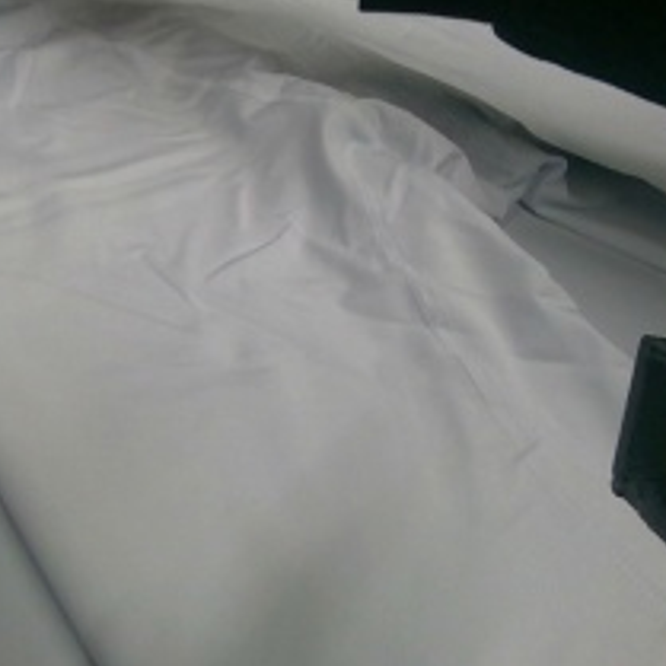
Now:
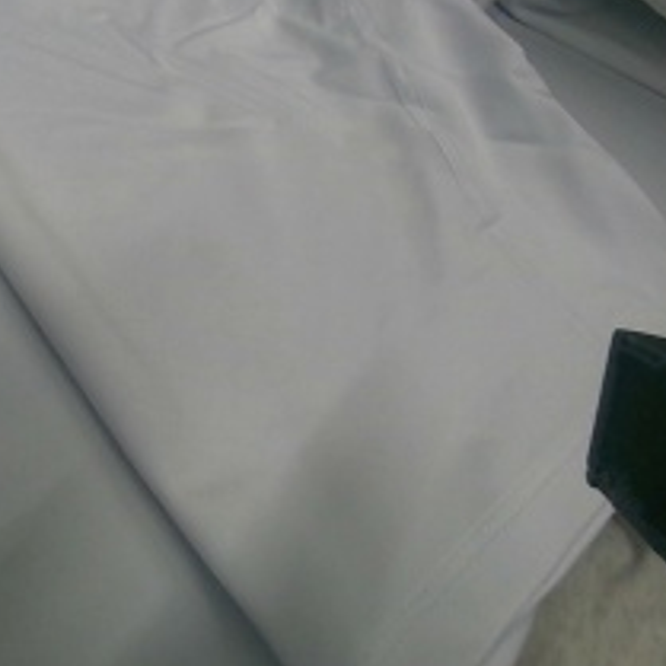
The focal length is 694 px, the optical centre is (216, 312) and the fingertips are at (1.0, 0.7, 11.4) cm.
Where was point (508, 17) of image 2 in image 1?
[531, 214]
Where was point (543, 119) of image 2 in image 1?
[572, 337]
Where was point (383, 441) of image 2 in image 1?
out of view
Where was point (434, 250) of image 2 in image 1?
[468, 488]
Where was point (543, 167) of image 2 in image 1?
[575, 386]
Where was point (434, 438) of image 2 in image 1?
out of view
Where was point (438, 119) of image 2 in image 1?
[465, 341]
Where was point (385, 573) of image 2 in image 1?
out of view
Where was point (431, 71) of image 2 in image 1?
[457, 293]
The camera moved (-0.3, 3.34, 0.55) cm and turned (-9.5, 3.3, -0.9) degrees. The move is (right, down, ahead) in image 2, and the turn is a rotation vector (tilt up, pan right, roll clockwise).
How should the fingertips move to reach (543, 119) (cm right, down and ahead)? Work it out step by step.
Match in image 1: (572, 337)
Lens distortion: small
Without the rotation = (572, 337) rotated by (9.5, -3.3, 0.9) degrees = (526, 227)
Disparity in y = 227 − 119 = 108 px
Pixels from centre = 227 − 312 = -85 px
Depth = (focal length × move down − pixels from centre × move ahead) ÷ disparity = (694 × 3.34 − (-85) × 0.55) ÷ 108 = (2317.96 − (-46.75)) ÷ 108 = 2364.71 ÷ 108 = 21.9 cm
Right of the camera = (x − centre x) × depth ÷ focal length = (543 − 216) × 21.9 ÷ 694 = 10.3 cm
Down from the camera = (y − centre y) × depth ÷ focal length = (119 − 312) × 21.9 ÷ 694 = -6.1 cm
Offset = (right, down, depth) − fingertips = (10.3, -6.1, 21.9) − (1.0, 0.7, 11.4) = (9.3, -6.8, 10.5) cm
Is that point where the fingertips would close? no
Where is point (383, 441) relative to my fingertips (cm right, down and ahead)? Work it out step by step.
Match in image 1: out of view, so can't triangulate
Depth ≈ 14.7 cm
Right of the camera = (x − centre x) × depth ÷ focal length = (383 − 216) × 14.7 ÷ 694 = 3.5 cm
Down from the camera = (y − centre y) × depth ÷ focal length = (441 − 312) × 14.7 ÷ 694 = 2.7 cm
Offset = (right, down, depth) − fingertips = (3.5, 2.7, 14.7) − (1.0, 0.7, 11.4) = (2.5, 2.0, 3.3) cm
Is that point where the fingertips would close? no
